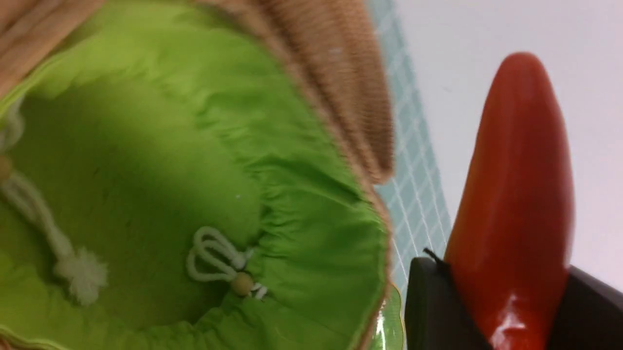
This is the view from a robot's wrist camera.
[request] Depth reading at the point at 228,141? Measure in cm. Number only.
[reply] 27.2
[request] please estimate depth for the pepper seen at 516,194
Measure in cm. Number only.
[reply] 9.5
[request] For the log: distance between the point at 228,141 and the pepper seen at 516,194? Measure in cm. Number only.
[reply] 20.3
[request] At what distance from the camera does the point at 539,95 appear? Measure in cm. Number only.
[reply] 9.2
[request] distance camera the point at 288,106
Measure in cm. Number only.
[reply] 22.7
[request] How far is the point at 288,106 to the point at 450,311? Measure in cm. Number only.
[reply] 15.9
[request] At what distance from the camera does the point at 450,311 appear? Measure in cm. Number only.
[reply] 8.7
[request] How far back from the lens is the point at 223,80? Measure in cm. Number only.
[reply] 22.4
